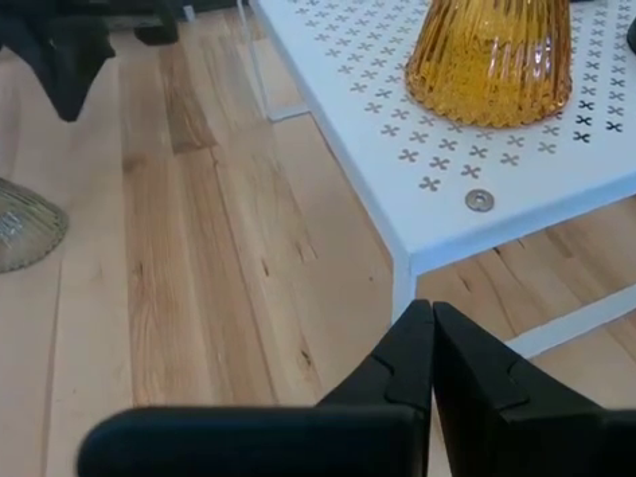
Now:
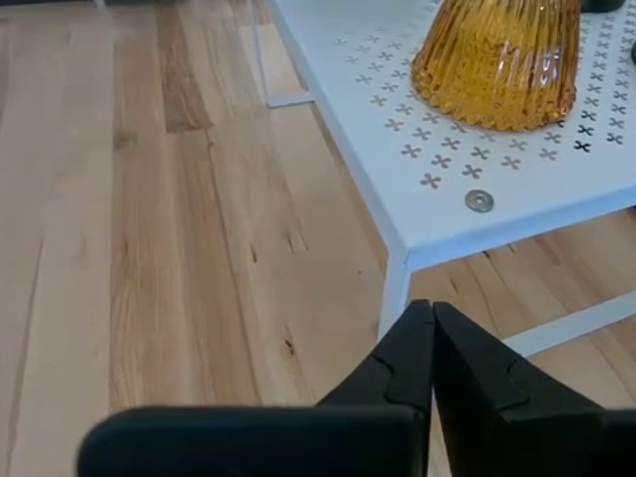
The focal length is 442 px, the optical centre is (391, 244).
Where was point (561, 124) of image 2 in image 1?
[559, 116]
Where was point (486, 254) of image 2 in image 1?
[496, 251]
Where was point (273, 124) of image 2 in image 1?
[276, 137]
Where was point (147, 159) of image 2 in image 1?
[155, 181]
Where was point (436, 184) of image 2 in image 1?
[435, 187]
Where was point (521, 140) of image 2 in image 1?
[518, 136]
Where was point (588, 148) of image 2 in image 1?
[587, 138]
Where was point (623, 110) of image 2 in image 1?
[621, 97]
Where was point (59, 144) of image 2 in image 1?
[71, 173]
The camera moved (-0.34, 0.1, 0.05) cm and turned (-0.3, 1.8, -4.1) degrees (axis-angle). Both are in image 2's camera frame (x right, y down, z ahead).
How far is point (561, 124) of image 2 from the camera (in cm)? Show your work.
In image 1: (559, 116)
Lens distortion: small
Corrected for the turn = (559, 116) rotated by (0.3, -1.8, 4.1) degrees = (552, 127)
Parallax in x = 552 - 561 = -9 px, too small to triangulate
Depth ≈ 17.1 cm
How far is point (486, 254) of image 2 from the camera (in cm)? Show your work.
In image 1: (496, 251)
Lens distortion: small
Corrected for the turn = (496, 251) rotated by (0.3, -1.8, 4.1) degrees = (481, 256)
Parallax in x = 481 - 486 = -5 px, too small to triangulate
Depth ≈ 32.5 cm
